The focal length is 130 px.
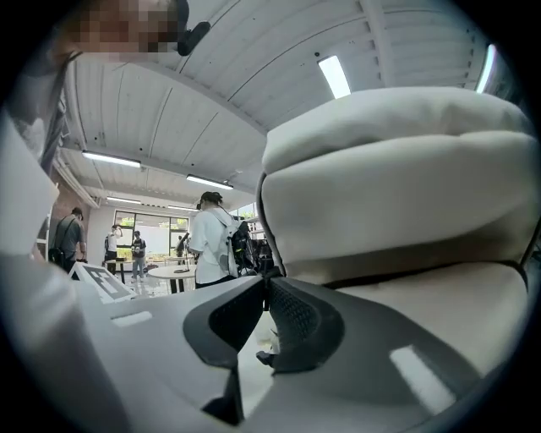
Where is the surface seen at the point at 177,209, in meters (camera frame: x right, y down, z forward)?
(-3.869, -0.251, 4.671)

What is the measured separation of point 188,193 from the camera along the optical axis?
12.464 feet

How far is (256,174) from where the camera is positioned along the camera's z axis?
3.263 m

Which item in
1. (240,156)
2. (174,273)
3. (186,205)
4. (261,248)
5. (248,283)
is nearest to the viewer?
(248,283)

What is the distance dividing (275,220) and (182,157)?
303.6 cm

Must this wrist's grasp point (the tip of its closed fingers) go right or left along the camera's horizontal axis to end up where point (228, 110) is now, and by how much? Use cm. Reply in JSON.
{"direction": "left", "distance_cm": 51.7}

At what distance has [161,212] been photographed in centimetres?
425.7

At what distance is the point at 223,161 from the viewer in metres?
2.572

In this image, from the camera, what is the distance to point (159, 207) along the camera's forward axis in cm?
421.8

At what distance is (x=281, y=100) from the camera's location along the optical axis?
1397 millimetres

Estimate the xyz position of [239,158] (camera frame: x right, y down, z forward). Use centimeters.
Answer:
(-63.4, -122.1, 256.7)

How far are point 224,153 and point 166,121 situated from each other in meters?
1.200

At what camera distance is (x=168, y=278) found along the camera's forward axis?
3.497 ft

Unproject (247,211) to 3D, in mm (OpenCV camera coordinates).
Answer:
(-778, -122, 4468)

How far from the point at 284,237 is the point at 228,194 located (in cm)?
429.7

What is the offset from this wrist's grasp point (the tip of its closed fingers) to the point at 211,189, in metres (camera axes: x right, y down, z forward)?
(-1.798, -0.880, 3.654)

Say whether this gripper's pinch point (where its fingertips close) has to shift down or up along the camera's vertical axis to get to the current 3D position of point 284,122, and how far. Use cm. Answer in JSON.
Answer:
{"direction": "up", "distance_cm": 156.7}

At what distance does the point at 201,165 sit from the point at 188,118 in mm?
1227

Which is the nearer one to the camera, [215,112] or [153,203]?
[215,112]

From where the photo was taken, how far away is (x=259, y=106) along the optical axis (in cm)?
148.7

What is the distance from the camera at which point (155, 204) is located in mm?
3911

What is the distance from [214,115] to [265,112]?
0.749 meters

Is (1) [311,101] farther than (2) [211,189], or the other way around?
(2) [211,189]

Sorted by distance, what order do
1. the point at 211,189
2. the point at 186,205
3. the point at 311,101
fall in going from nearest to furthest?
1. the point at 311,101
2. the point at 211,189
3. the point at 186,205

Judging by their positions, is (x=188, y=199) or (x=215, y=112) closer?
(x=215, y=112)

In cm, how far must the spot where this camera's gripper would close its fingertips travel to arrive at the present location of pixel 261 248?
296.5

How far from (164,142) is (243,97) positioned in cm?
162.3
